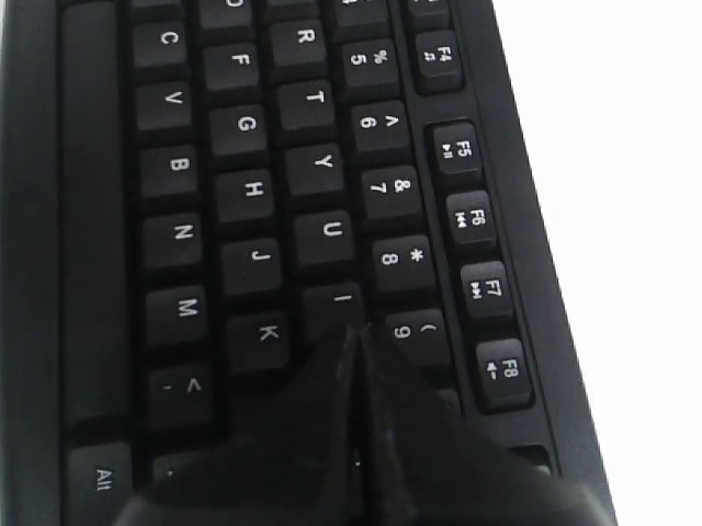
Where does the keyboard seen at (242, 197) sit laterally compared with the fingertips?
Options: left: 2.9 centimetres | right: 2.9 centimetres
left: 2.9 centimetres
The keyboard seen at (242, 197) relative to the end effector axis, up/down, as seen from the wrist camera?
Options: down: 3.5 centimetres | up: 3.5 centimetres
up: 3.5 centimetres
I need the approach-axis distance from the fingertips to the keyboard seen at (242, 197).
Options: 1.1 centimetres | 1.7 centimetres | 2.4 centimetres | 3.5 centimetres
3.5 centimetres
